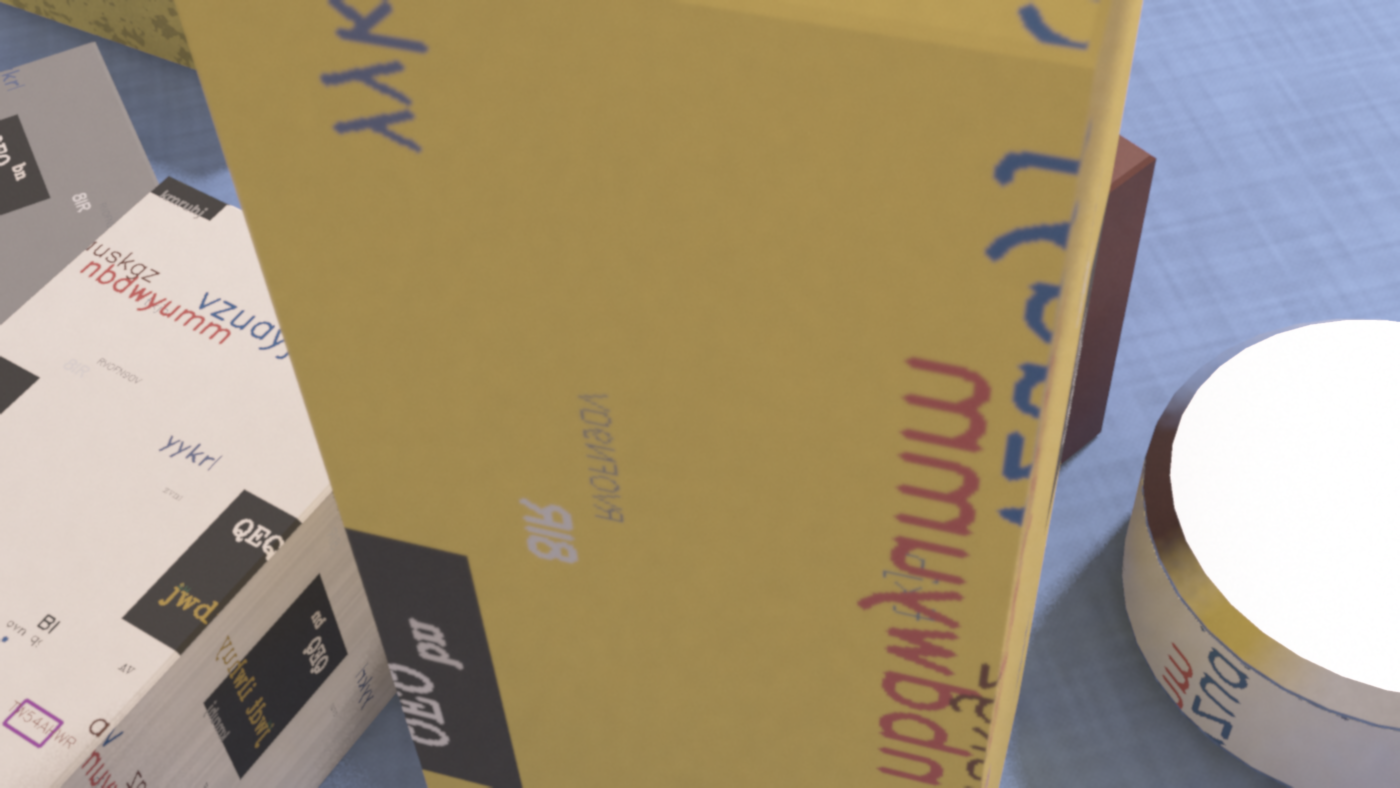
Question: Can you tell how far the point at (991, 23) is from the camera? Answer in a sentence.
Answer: The estimated depth of the point at (991, 23) from the camera is 13.1 centimetres.

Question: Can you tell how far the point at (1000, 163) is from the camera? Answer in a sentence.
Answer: The estimated depth of the point at (1000, 163) from the camera is 13.7 centimetres.

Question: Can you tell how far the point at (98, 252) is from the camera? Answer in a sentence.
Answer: The estimated depth of the point at (98, 252) from the camera is 32.3 centimetres.

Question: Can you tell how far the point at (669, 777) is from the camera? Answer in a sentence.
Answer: The estimated depth of the point at (669, 777) from the camera is 22.9 centimetres.

